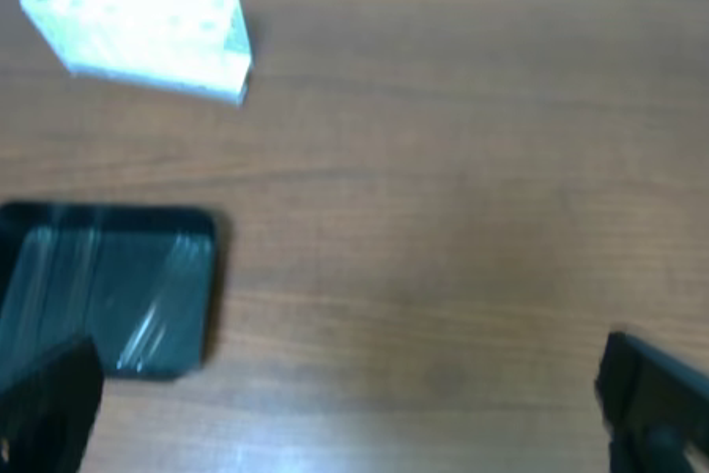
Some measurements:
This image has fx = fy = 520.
Determine whether the black tray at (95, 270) is within 300 millimetres of the end-effector fingertips. Reply YES or NO. NO
